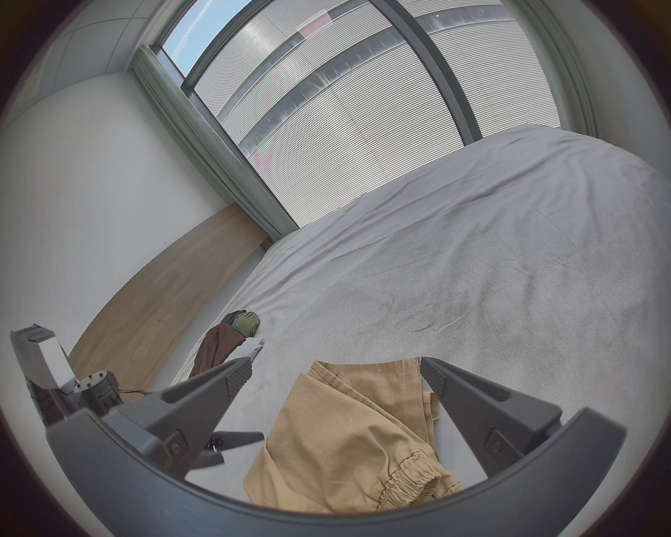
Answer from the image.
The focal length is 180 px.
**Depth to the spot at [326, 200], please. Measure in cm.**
About 127.8 cm from the camera.

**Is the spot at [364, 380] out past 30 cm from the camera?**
no

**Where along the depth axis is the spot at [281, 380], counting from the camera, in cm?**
Looks like 31.7 cm.

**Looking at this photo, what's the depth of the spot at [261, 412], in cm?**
Depth: 27.6 cm.

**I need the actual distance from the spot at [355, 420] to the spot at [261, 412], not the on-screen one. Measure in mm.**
Estimated: 232 mm.

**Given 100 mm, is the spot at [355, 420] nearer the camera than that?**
no

